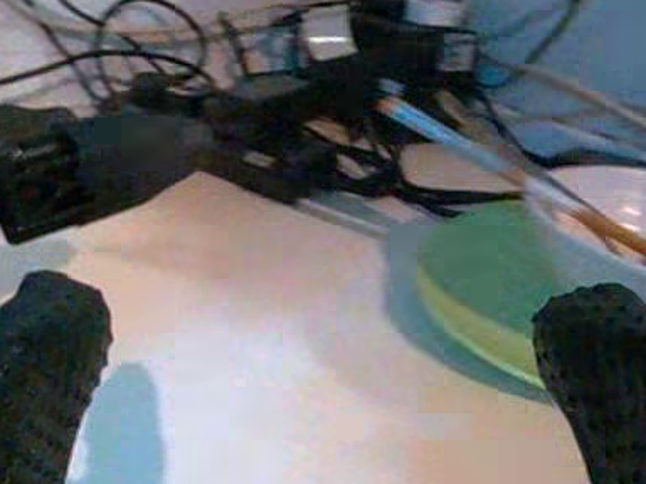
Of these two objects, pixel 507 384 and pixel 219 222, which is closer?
pixel 507 384

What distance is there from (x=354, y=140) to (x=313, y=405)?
371mm

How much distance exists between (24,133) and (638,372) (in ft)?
0.59

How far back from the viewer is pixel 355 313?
34.5cm

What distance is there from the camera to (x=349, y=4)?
2.155 ft

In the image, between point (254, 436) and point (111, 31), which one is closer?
point (254, 436)

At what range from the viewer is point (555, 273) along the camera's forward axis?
31.3cm

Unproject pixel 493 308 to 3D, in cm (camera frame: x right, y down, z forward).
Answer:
(8.6, 3.4, 34.7)

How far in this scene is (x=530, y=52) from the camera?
0.62 meters

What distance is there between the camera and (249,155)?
0.49 metres

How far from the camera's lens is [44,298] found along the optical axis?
8.5 centimetres

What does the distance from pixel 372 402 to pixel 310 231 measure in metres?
0.18

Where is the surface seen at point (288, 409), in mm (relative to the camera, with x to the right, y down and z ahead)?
(-14, 67, 272)

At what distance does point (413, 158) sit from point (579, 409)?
0.52 metres

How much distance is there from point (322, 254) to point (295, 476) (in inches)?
7.30

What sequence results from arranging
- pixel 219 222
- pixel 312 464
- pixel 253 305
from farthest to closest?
pixel 219 222, pixel 253 305, pixel 312 464

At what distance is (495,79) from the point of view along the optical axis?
0.65m

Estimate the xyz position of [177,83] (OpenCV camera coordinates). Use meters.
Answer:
(-0.126, -0.137, 0.579)

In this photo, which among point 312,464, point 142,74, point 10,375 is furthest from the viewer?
point 142,74

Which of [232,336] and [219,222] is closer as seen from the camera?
[232,336]

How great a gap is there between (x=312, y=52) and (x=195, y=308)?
14.03 inches

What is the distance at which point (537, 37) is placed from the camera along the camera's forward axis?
60.8 cm

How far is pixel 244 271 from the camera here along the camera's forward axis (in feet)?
1.25
